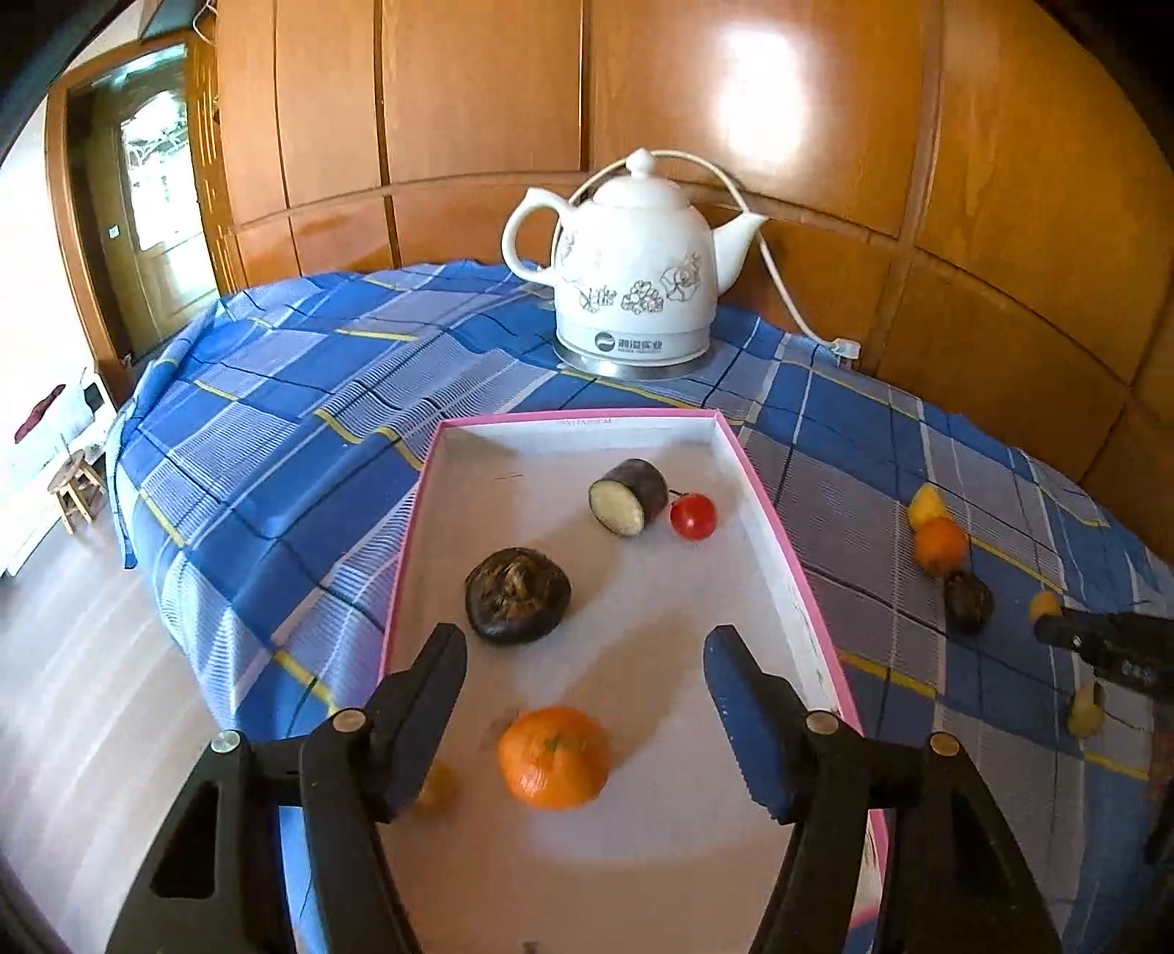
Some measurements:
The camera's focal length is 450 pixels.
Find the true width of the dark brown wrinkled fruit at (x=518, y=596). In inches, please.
Looks like 1.9 inches.
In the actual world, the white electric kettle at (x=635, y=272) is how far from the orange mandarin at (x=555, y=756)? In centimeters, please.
32.4 centimeters
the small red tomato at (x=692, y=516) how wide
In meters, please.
Close to 0.026 meters.
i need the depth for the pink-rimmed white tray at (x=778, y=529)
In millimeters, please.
It's about 217 millimeters away.
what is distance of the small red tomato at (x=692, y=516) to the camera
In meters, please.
Depth: 0.237 meters.
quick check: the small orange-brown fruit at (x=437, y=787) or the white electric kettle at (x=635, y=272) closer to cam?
the small orange-brown fruit
